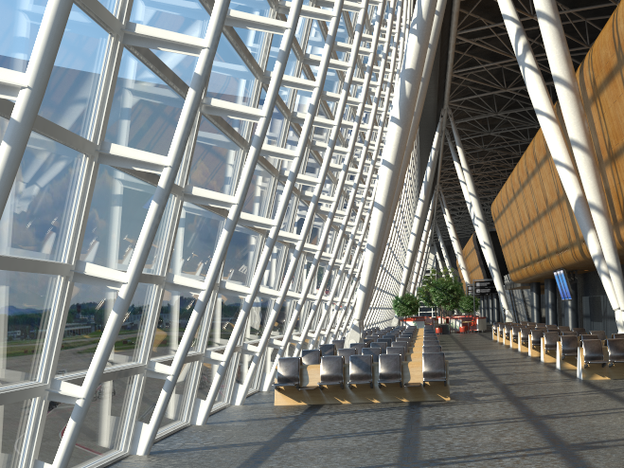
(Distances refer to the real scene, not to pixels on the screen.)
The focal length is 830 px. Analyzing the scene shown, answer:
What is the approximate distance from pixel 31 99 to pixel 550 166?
25845mm

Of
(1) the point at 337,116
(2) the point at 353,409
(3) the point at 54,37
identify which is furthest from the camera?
(1) the point at 337,116

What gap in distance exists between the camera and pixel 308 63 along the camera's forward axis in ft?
52.9

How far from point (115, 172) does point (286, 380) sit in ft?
25.2

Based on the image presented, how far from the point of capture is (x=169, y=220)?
10.5 metres

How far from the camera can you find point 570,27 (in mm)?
48589

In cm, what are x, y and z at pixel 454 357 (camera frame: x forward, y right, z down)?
(2781, 484, 418)

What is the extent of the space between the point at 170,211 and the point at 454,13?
29371 mm

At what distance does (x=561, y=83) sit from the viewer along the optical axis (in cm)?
2150

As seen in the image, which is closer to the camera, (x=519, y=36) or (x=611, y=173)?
(x=611, y=173)

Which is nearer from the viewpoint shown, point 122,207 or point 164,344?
point 122,207

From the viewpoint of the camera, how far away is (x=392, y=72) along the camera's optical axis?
24076 millimetres

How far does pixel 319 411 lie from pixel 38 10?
9.06 meters

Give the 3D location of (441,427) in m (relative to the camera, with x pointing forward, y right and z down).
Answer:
(11.49, 1.82, 2.72)

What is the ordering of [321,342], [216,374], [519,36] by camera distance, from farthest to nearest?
[321,342]
[519,36]
[216,374]

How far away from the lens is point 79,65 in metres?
7.43

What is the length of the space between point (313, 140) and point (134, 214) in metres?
9.78

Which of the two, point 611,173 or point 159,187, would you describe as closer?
point 159,187

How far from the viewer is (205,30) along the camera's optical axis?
10475mm

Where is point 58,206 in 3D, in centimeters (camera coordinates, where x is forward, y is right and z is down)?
(751, -220, -23)

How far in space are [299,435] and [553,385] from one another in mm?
7547

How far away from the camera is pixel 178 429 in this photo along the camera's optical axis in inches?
491

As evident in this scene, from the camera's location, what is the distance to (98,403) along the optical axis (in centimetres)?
931
